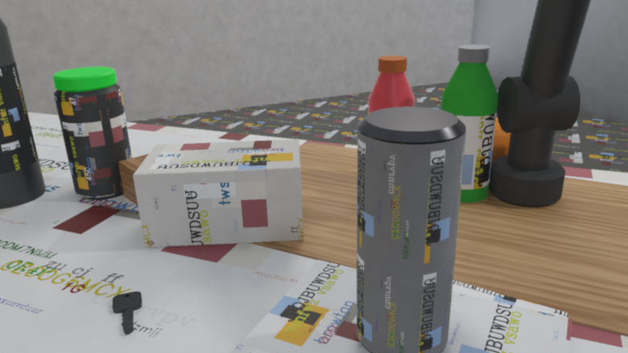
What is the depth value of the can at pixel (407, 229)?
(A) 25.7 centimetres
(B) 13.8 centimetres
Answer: A
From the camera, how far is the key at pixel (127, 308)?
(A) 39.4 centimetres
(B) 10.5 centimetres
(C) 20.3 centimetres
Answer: A
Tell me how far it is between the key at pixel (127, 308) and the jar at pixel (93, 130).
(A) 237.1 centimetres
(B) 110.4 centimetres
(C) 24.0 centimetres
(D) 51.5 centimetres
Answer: C
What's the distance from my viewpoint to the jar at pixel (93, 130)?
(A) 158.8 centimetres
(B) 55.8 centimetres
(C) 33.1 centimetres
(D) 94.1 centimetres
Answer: B
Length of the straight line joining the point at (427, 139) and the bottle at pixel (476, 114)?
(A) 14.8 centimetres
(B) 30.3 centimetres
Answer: B
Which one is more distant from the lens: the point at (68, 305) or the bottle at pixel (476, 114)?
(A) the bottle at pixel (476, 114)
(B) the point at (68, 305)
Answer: A
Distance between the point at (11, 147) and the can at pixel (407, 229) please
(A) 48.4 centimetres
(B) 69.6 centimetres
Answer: A
